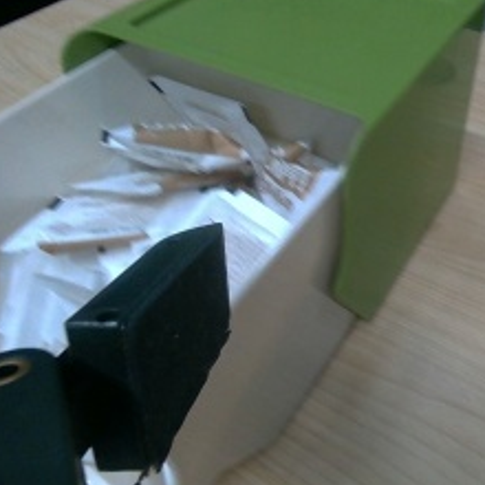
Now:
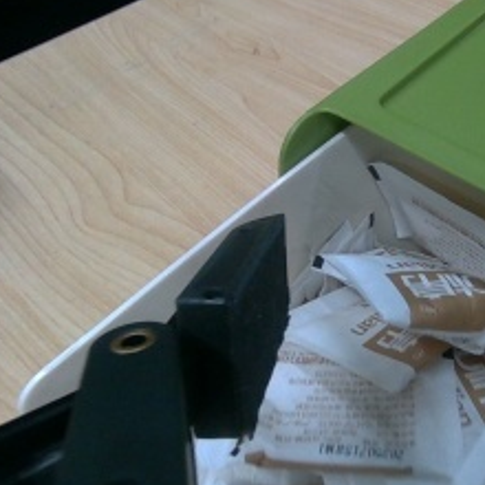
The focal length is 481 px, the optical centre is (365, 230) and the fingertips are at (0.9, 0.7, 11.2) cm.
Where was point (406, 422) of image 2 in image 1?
[151, 214]
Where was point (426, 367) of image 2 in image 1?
[178, 190]
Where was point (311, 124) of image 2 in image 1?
[83, 41]
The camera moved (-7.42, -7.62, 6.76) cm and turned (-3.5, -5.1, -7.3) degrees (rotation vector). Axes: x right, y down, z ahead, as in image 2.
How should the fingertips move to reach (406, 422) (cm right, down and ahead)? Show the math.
Same point in image 1: (151, 214)
Lens distortion: small
Without the rotation = (151, 214) rotated by (3.5, 5.1, 7.3) degrees = (205, 162)
Disparity in y = 162 - 422 = -260 px
Pixels from centre = 162 - 230 = -68 px
Depth = (focal length * move down - pixels from centre * move ahead) / disparity = (481 * (-7.62) - (-68) * 6.76) / (-260) = (-3665.22 - (-459.68)) / (-260) = -3205.54 / (-260) = 12.3 cm
Right of the camera = (x - centre x) * depth / focal length = (406 - 365) * 12.3 / 481 = 1.0 cm
Down from the camera = (y - centre y) * depth / focal length = (422 - 230) * 12.3 / 481 = 4.9 cm
From the fingertips = (right, down, depth) - fingertips = (1.0, 4.9, 12.3) - (0.9, 0.7, 11.2) = (0.1, 4.2, 1.1) cm
Between the fingers? no
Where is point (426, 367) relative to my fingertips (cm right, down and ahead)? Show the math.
Same point in image 1: (178, 190)
Lens distortion: small
Without the rotation = (178, 190) rotated by (3.5, 5.1, 7.3) degrees = (233, 142)
Disparity in y = 142 - 367 = -225 px
Pixels from centre = 142 - 230 = -88 px
Depth = (focal length * move down - pixels from centre * move ahead) / disparity = (481 * (-7.62) - (-88) * 6.76) / (-225) = (-3665.22 - (-594.88)) / (-225) = -3070.34 / (-225) = 13.6 cm
Right of the camera = (x - centre x) * depth / focal length = (426 - 365) * 13.6 / 481 = 1.7 cm
Down from the camera = (y - centre y) * depth / focal length = (367 - 230) * 13.6 / 481 = 3.9 cm
From the fingertips = (right, down, depth) - fingertips = (1.7, 3.9, 13.6) - (0.9, 0.7, 11.2) = (0.8, 3.2, 2.4) cm
Between the fingers? no
